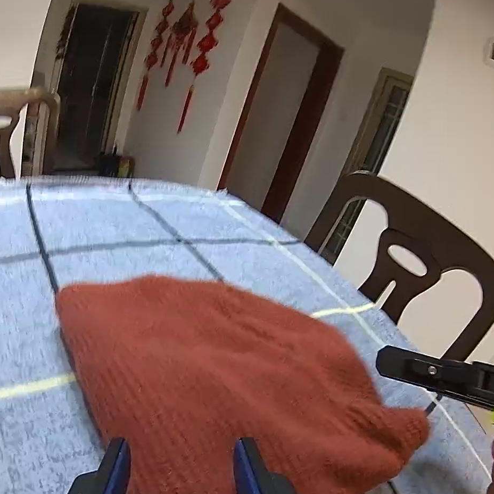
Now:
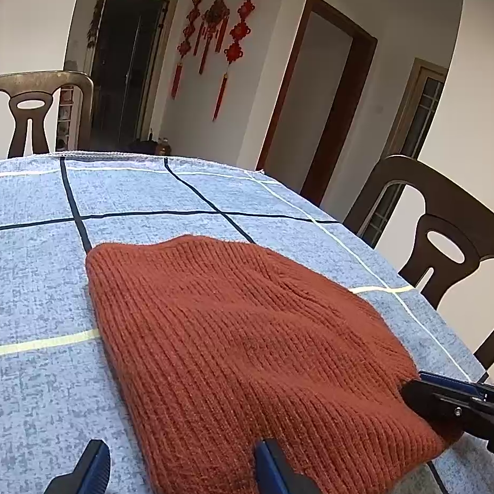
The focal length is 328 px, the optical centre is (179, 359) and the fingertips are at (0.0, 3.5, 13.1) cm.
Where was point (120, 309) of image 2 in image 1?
[90, 351]
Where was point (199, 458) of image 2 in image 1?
out of view
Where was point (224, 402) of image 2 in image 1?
[192, 442]
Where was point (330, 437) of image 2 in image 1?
[291, 469]
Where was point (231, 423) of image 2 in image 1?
[199, 462]
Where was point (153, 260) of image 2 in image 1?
[118, 300]
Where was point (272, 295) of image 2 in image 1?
[232, 334]
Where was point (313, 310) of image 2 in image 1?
[271, 347]
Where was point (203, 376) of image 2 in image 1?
[172, 417]
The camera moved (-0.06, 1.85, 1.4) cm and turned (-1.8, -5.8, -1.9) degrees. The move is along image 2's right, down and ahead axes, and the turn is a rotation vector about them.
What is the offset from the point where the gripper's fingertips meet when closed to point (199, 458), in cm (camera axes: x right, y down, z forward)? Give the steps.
Same point in image 1: out of view, so can't triangulate
Depth: about 11.5 cm
Right of the camera = (x - centre x) * depth / focal length = (199 - 179) * 11.5 / 328 = 0.7 cm
Down from the camera = (y - centre y) * depth / focal length = (458 - 359) * 11.5 / 328 = 3.5 cm
Offset = (right, down, depth) - fingertips = (0.7, 3.5, 11.5) - (0.0, 3.5, 13.1) = (0.7, 0.0, -1.6) cm
Is that point where the fingertips would close? yes
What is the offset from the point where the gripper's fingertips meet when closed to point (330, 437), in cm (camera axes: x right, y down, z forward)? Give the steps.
Same point in image 1: (291, 469)
Lens distortion: too large to triangulate
Depth: about 12.3 cm
Right of the camera: about 6.3 cm
Down from the camera: about 3.2 cm
Offset = (right, down, depth) - fingertips = (6.3, 3.2, 12.3) - (0.0, 3.5, 13.1) = (6.3, -0.3, -0.8) cm
Is that point where the fingertips would close? no
